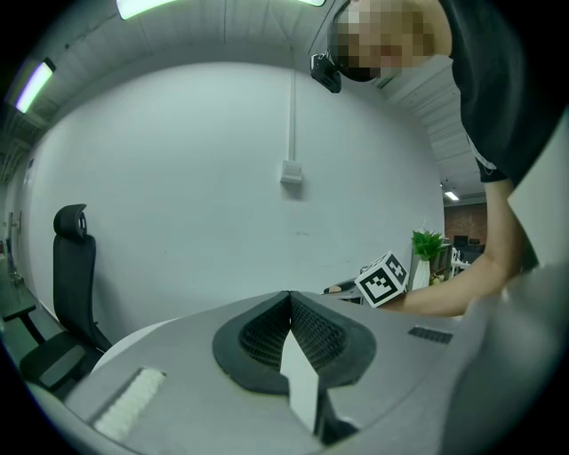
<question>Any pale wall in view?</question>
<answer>yep</answer>
